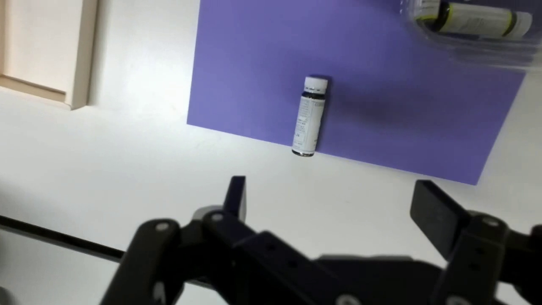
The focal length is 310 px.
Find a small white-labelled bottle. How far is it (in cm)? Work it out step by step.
Pixel: (308, 120)
Edges: (302, 156), (317, 77)
Size in pixels = √((317 − 302)² + (156 − 77)²) = 80 px
Physical size ≈ 8.1 cm
Depth = focal length × physical size ÷ size in pixels = 310 × 8.1 ÷ 80 = 31.4 cm
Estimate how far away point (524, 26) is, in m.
0.28
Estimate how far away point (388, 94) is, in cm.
32.2
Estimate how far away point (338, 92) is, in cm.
32.2
